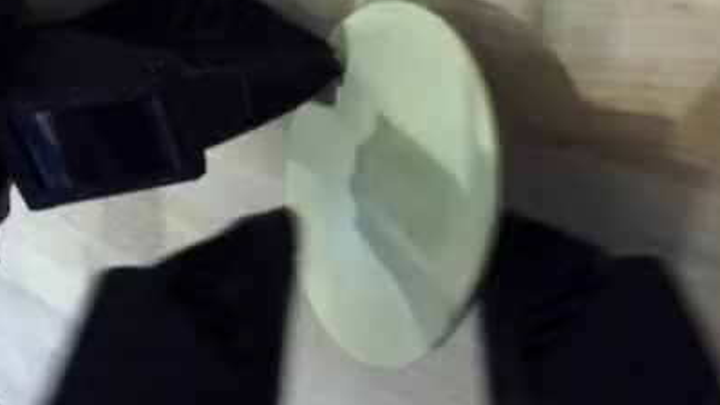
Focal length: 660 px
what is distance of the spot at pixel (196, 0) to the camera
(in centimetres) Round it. ~22 centimeters
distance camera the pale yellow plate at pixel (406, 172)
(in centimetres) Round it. ~20 centimeters
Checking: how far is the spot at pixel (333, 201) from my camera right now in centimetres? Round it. ~24 centimeters
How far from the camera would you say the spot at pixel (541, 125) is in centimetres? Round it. ~20 centimeters
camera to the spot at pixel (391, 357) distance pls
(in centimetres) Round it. ~20 centimeters
